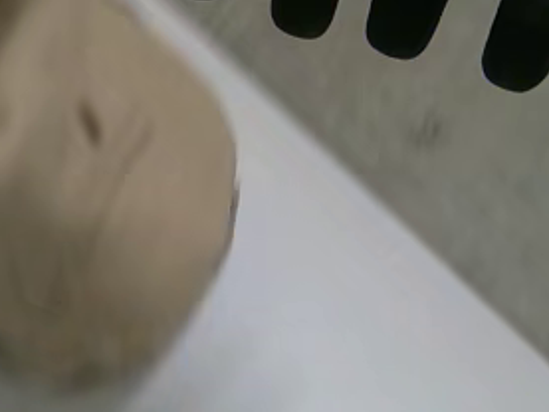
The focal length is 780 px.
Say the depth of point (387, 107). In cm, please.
The camera is 68.6 cm from point (387, 107).
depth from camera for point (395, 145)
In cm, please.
I'd estimate 69.0 cm.
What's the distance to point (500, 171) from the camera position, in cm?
I'd estimate 66.0 cm.
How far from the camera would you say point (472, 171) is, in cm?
Roughly 66.9 cm.
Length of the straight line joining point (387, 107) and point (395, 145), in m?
About 0.033 m apart.
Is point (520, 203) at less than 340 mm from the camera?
No
